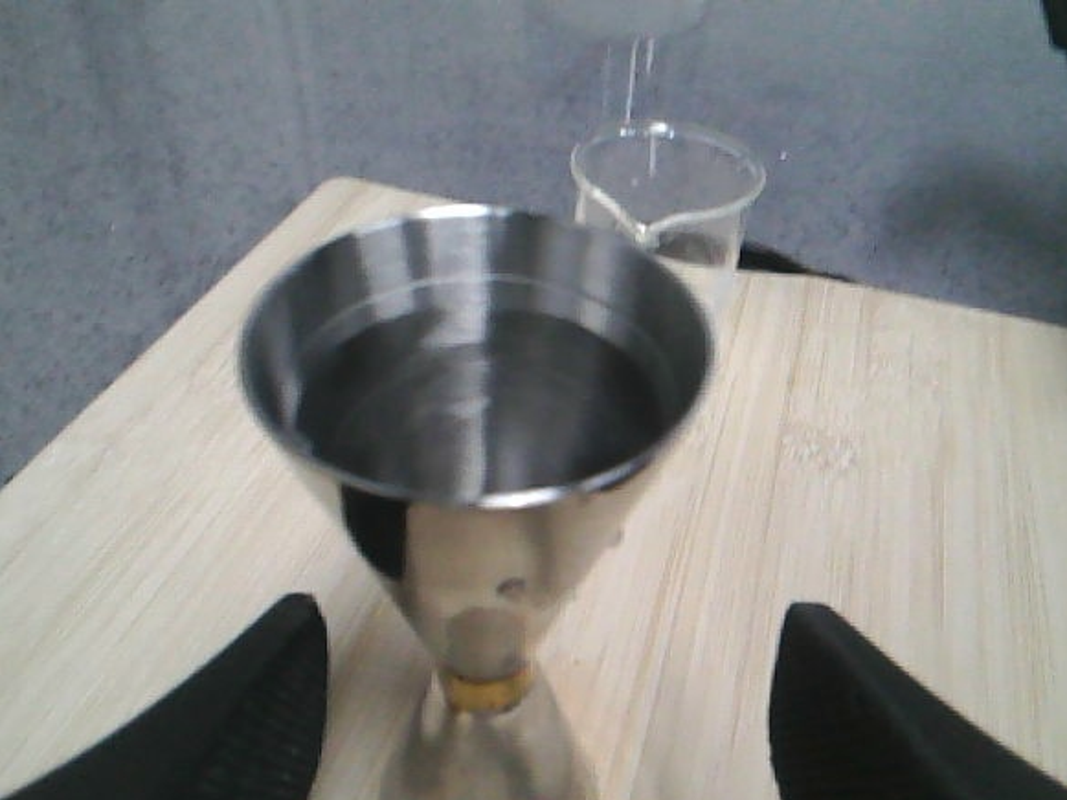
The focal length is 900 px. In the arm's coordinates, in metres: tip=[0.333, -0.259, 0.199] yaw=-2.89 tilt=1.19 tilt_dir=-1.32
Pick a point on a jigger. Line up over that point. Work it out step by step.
Jigger: at (476, 375)
Spot straight below the gripper: (554, 660)
Offset right in the picture: about -0.012 m
Offset up in the picture: about 0.028 m
Picture right, in the arm's axes = (cos(yaw), sin(yaw)) = (cos(-2.89), sin(-2.89)) = (-0.969, -0.249)
Picture up, in the arm's axes = (-sin(yaw), cos(yaw)) = (0.249, -0.969)
Move = offset right * picture right + offset up * picture up = -0.012 * (-0.969, -0.249) + 0.028 * (0.249, -0.969) = (0.019, -0.024) m
New position = tip + move = (0.333, -0.259) + (0.019, -0.024) = (0.352, -0.283) m
Length of the move = sqrt(0.019^2 + (-0.024)^2) = 0.031 m
Already lined up (within 0.02 m)? 0.031 >= 0.02, so no
